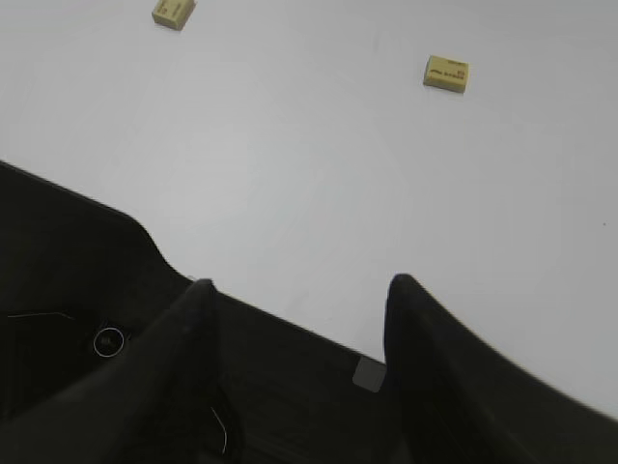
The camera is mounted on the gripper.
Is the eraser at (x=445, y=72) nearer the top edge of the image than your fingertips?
Yes.
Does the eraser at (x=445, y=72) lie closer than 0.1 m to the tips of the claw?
No.
